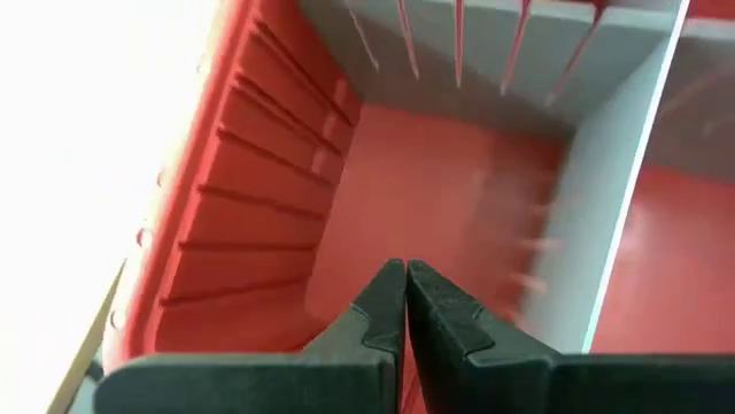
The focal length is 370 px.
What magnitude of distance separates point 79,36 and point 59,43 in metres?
0.033

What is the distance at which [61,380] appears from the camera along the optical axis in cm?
41.4

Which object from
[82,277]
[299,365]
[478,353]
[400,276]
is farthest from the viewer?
[82,277]

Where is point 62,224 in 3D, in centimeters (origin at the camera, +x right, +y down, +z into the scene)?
(-36.1, 1.7, 43.1)

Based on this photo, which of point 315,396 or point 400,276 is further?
point 400,276

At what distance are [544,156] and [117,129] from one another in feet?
1.489

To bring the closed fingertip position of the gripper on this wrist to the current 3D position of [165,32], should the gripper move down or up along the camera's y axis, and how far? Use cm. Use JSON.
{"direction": "up", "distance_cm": 22.5}

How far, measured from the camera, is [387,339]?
6.2cm

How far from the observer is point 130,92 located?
429 millimetres

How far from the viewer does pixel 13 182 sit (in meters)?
0.460

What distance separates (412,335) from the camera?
0.093 meters

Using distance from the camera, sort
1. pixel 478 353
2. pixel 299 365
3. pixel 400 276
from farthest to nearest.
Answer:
1. pixel 400 276
2. pixel 478 353
3. pixel 299 365

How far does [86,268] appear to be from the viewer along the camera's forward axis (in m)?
0.415

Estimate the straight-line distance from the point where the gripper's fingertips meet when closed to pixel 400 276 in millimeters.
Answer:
19

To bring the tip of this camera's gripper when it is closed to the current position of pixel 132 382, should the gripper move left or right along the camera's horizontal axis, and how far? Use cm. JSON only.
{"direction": "left", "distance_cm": 3.3}

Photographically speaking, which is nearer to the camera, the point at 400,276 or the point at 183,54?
the point at 400,276

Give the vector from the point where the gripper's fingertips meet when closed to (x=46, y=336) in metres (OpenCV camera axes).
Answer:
(-0.381, 0.125, 0.312)

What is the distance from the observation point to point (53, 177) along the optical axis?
443 mm

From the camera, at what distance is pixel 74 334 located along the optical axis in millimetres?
414

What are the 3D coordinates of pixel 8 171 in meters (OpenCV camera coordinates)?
(-0.456, -0.049, 0.464)

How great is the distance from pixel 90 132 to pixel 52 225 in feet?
0.390

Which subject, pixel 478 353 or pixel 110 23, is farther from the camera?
pixel 110 23

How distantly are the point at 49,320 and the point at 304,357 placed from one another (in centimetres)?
54.1

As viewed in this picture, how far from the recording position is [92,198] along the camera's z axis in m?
0.424

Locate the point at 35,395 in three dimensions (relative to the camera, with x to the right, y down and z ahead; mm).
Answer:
(-380, 209, 418)

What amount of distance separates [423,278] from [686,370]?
0.057 meters

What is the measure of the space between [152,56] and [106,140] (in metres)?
0.111
